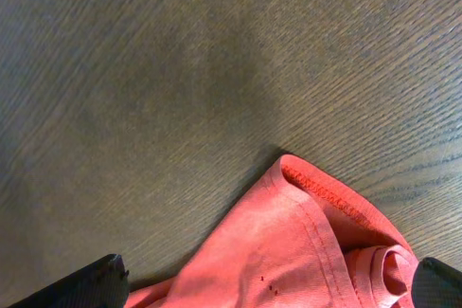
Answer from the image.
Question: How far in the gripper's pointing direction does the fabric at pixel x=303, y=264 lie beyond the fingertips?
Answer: 2.6in

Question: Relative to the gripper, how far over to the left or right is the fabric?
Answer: 0.8in right

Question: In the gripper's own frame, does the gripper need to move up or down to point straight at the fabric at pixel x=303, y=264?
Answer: down

